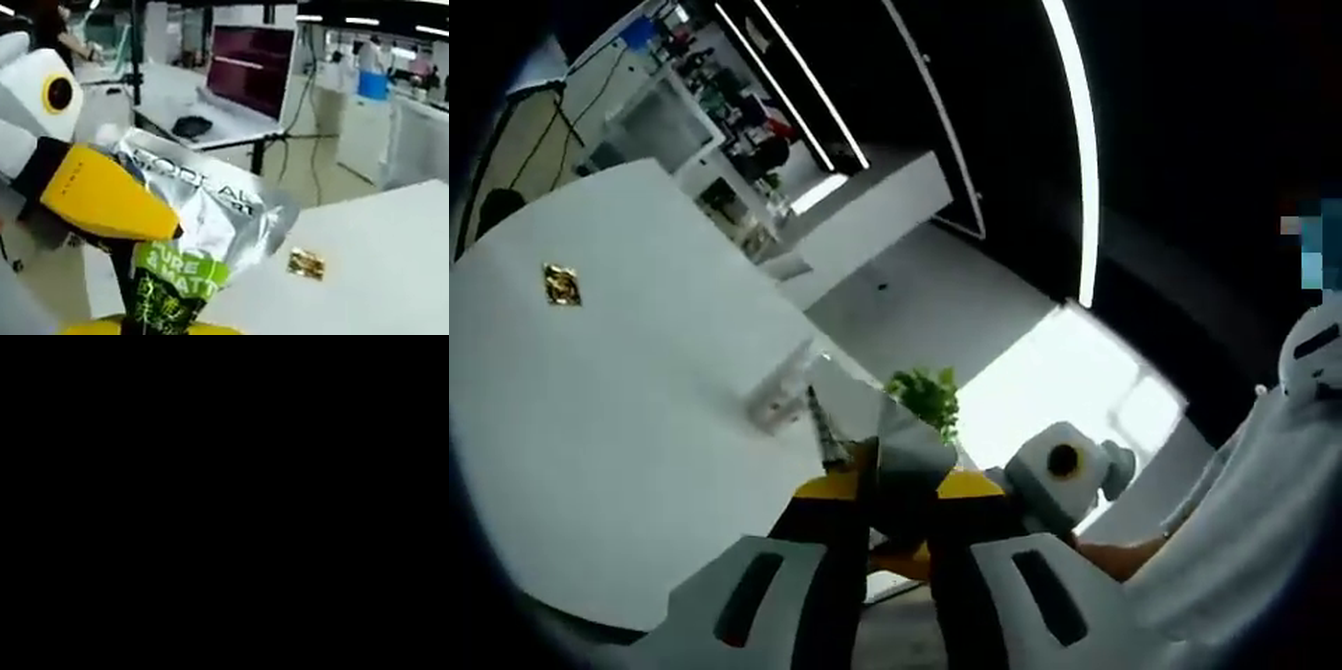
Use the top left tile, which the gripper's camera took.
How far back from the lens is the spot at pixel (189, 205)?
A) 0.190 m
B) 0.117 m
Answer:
B)
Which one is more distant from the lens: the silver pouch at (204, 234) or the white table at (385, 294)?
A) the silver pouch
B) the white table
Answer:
B)
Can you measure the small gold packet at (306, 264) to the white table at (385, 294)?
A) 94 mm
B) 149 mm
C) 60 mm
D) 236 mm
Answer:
B)
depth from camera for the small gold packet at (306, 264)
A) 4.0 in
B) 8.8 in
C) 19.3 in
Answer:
C)
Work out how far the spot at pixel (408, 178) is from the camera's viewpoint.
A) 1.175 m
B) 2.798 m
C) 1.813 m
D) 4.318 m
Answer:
A)
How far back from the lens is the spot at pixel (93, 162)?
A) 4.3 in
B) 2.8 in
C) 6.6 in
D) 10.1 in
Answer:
A)
